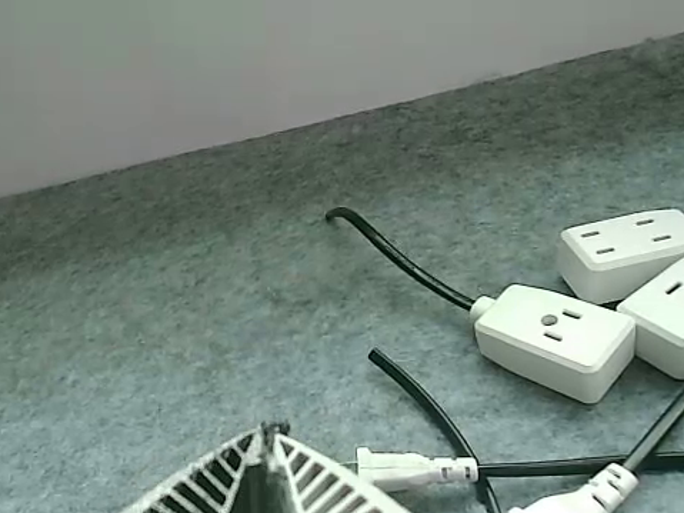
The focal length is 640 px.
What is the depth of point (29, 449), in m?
0.292
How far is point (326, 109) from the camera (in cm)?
43.3
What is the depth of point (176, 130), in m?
0.454
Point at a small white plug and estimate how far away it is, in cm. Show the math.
Position in the image: (391, 472)
Edges: (357, 467), (478, 479)
Size in the image = sqrt((478 - 357)^2 + (479 - 467)^2) = 122 px
Real size ≈ 3.9 cm
Depth = focal length * real size / size in the image = 640 * 3.9 / 122 = 20.5 cm
